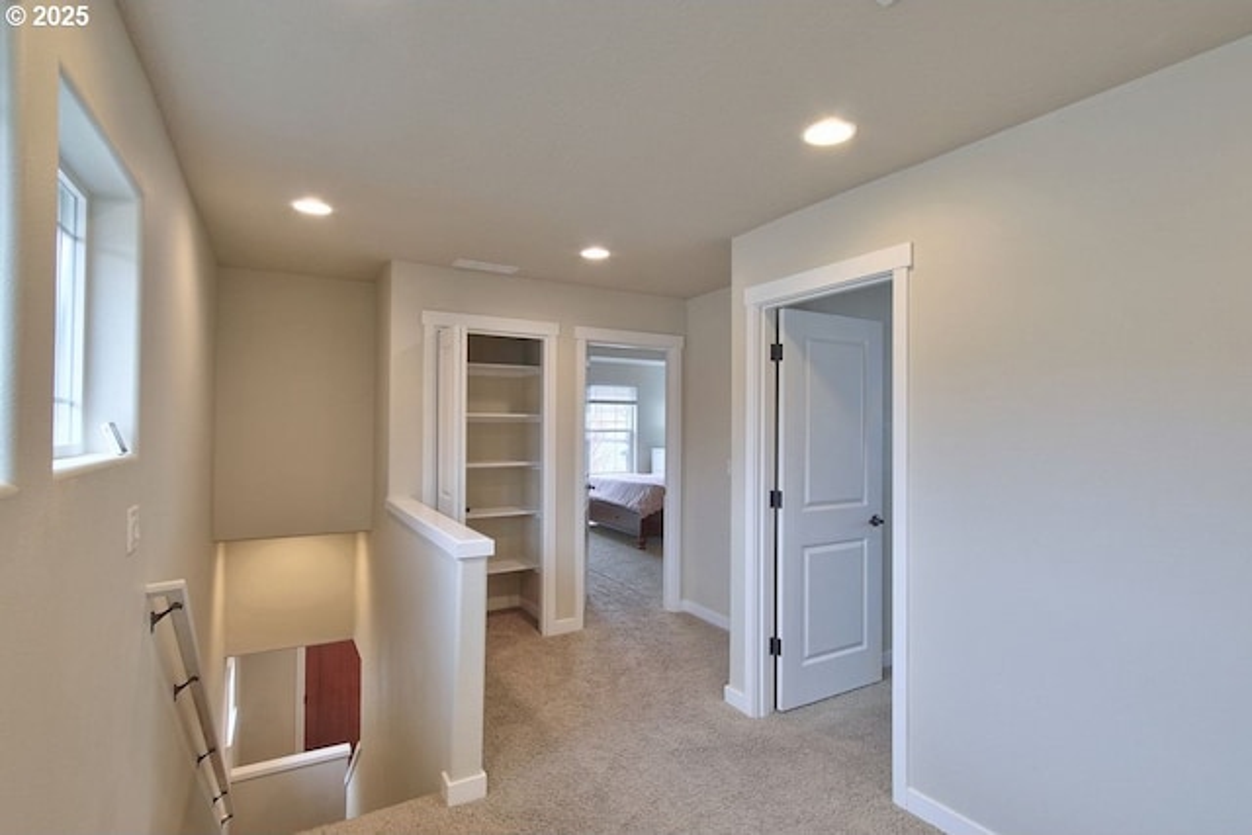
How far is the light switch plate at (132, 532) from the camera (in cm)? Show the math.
Opposite edges: (133, 504), (132, 553)
Physical span ≈ 14.3 cm
Apparent span = √((133 − 132)² + (553 − 504)²) = 49 px
Focal length ≈ 620 px
Depth = focal length × physical span / apparent span = 620 × 14.3 / 49 = 180.9 cm
